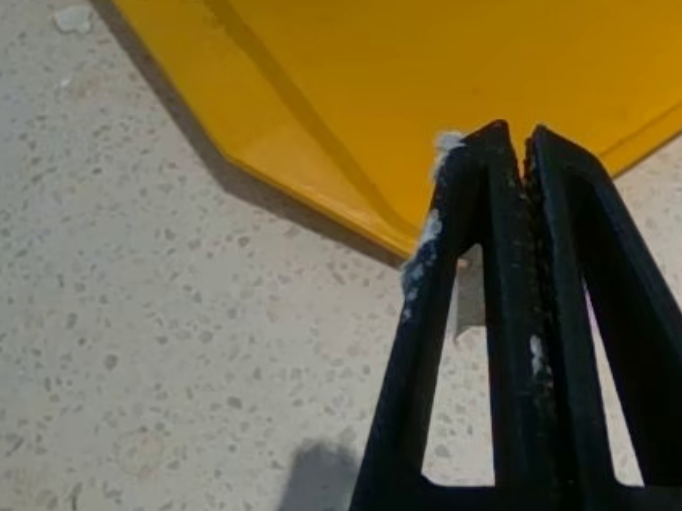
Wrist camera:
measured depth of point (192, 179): 34.8cm
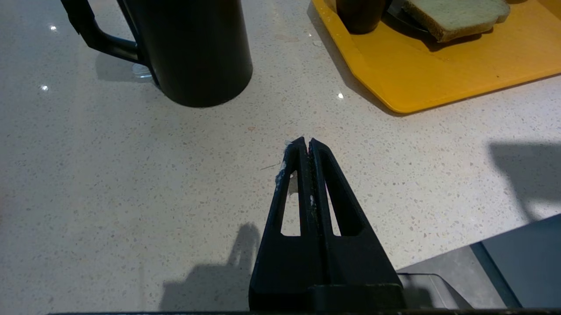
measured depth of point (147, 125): 36.1cm
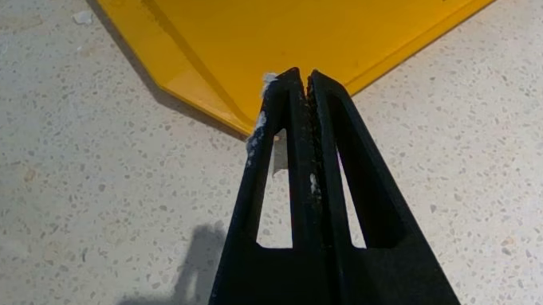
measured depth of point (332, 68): 35.1cm
